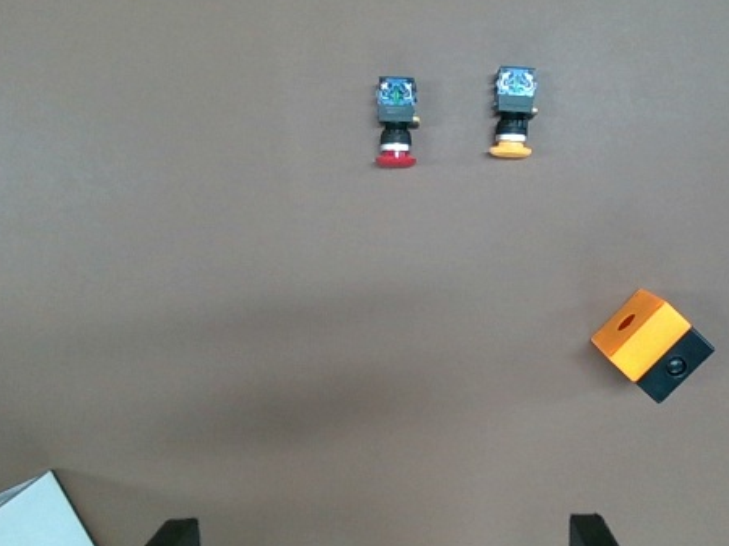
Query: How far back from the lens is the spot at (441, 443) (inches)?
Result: Looking through the camera, the spot at (441, 443) is about 25.4 inches away.
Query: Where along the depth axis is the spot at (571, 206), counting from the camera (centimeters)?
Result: The distance between the lens and the spot at (571, 206) is 59.5 centimeters.
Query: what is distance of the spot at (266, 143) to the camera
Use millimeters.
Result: Seen from the camera, the spot at (266, 143) lies at a depth of 624 millimeters.
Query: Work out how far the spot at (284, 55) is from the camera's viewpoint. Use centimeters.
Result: The spot at (284, 55) lies at roughly 61.0 centimeters from the camera.
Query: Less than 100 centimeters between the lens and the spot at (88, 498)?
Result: yes
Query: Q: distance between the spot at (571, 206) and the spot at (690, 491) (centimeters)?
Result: From the spot at (571, 206) to the spot at (690, 491) it is 33.0 centimeters.
